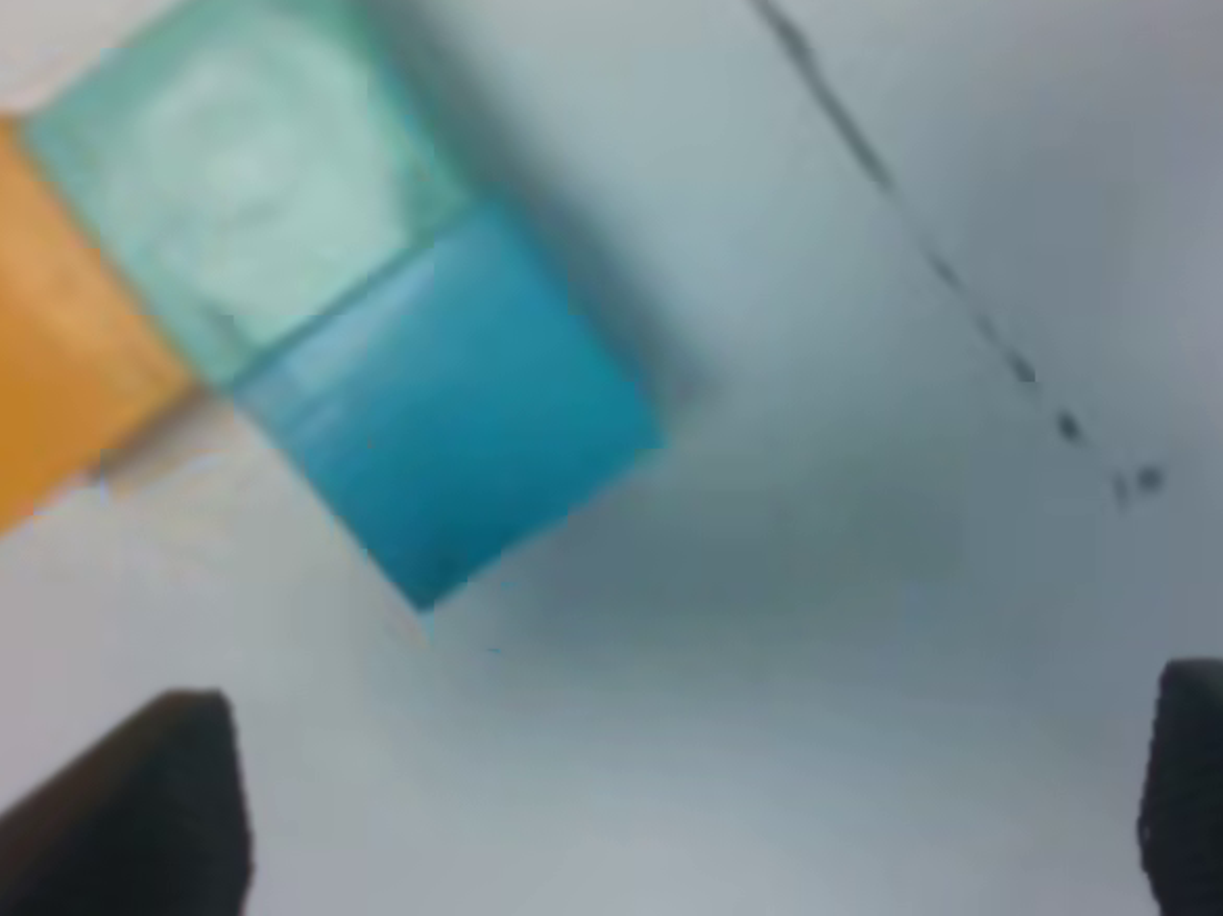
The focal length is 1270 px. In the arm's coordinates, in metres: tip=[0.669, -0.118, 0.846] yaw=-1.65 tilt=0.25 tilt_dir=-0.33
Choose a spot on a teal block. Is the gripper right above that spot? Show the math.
Teal block: pixel (247, 155)
Going straight down, the gripper lands at: (616, 565)
Gap right in the image ≈ -0.044 m
Gap up in the image ≈ 0.055 m
Image right, in the arm's axes = (cos(yaw), sin(yaw)) = (cos(-1.65), sin(-1.65)) = (-0.079, -0.997)
Image up, in the arm's axes = (-sin(yaw), cos(yaw)) = (0.997, -0.079)
Move = gap right × image right + gap up × image up = -0.044 × (-0.079, -0.997) + 0.055 × (0.997, -0.079) = (0.058, 0.040) m
Target = tip + move = (0.669, -0.118) + (0.058, 0.040) = (0.727, -0.078) m
Distance to move = √(0.058² + 0.040²) = 0.070 m
Lined up (within 0.02 m)? 0.070 ≥ 0.02, so no
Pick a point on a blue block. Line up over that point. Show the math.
Blue block: pixel (451, 410)
Going straight down, the gripper lands at: (616, 565)
Gap right in the image ≈ -0.022 m
Gap up in the image ≈ 0.024 m
Image right, in the arm's axes = (cos(yaw), sin(yaw)) = (cos(-1.65), sin(-1.65)) = (-0.079, -0.997)
Image up, in the arm's axes = (-sin(yaw), cos(yaw)) = (0.997, -0.079)
Move = gap right × image right + gap up × image up = -0.022 × (-0.079, -0.997) + 0.024 × (0.997, -0.079) = (0.026, 0.020) m
Target = tip + move = (0.669, -0.118) + (0.026, 0.020) = (0.695, -0.098) m
Distance to move = √(0.026² + 0.020²) = 0.033 m
Lined up before moving (within 0.02 m)? 0.033 ≥ 0.02, so no
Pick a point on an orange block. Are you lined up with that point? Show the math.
Orange block: pixel (72, 372)
Going straight down, the gripper lands at: (616, 565)
Gap right in the image ≈ -0.067 m
Gap up in the image ≈ 0.029 m
Image right, in the arm's axes = (cos(yaw), sin(yaw)) = (cos(-1.65), sin(-1.65)) = (-0.079, -0.997)
Image up, in the arm's axes = (-sin(yaw), cos(yaw)) = (0.997, -0.079)
Move = gap right × image right + gap up × image up = -0.067 × (-0.079, -0.997) + 0.029 × (0.997, -0.079) = (0.034, 0.065) m
Target = tip + move = (0.669, -0.118) + (0.034, 0.065) = (0.703, -0.053) m
Distance to move = √(0.034² + 0.065²) = 0.073 m
Lined up (within 0.02 m)? 0.073 ≥ 0.02, so no
